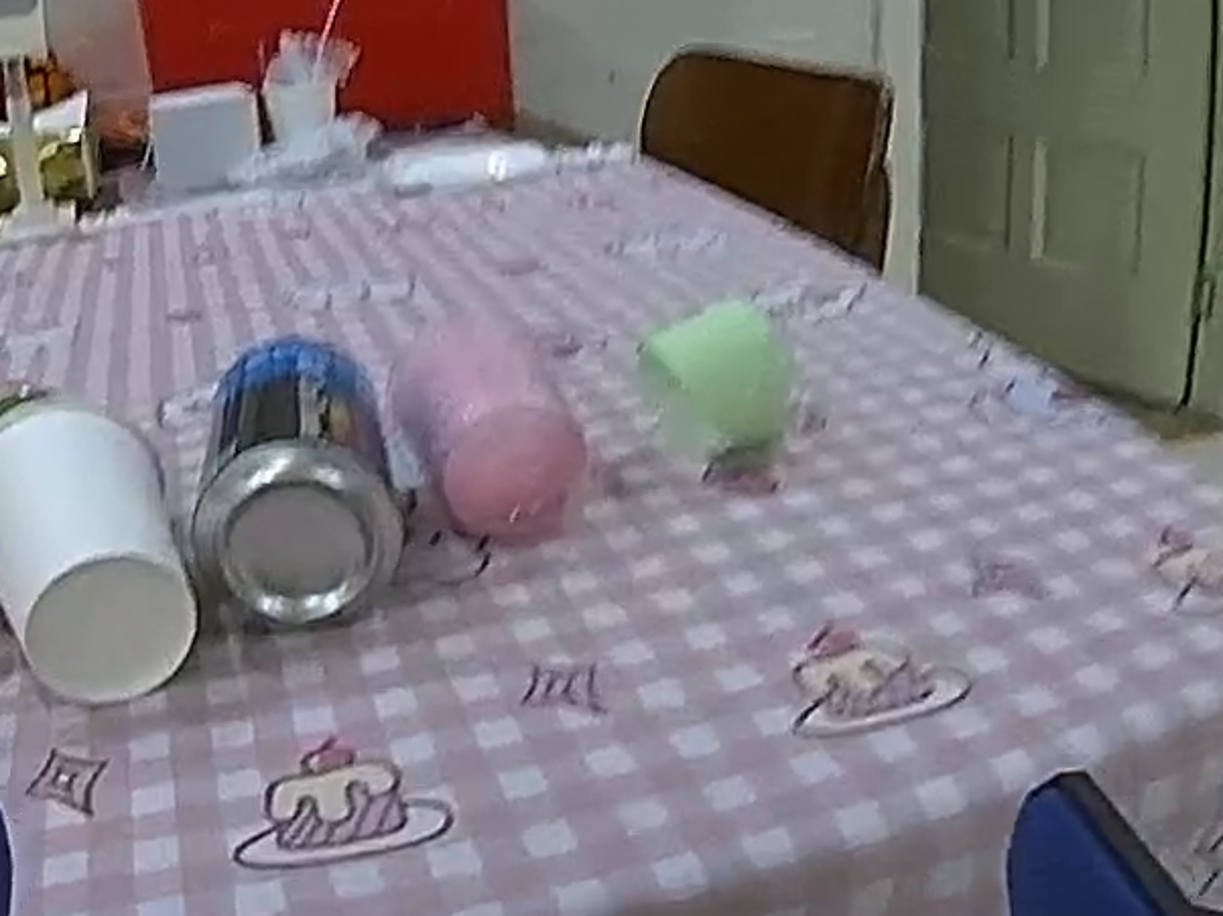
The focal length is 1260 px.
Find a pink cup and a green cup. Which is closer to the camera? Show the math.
Pink cup: at (504, 453), depth ≈ 43.1 cm
Green cup: at (718, 370), depth ≈ 47.6 cm
Comparison: 43.1 < 47.6
Closer to the camera: pink cup
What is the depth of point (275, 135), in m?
1.188
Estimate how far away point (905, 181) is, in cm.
184.0
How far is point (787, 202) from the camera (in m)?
1.057
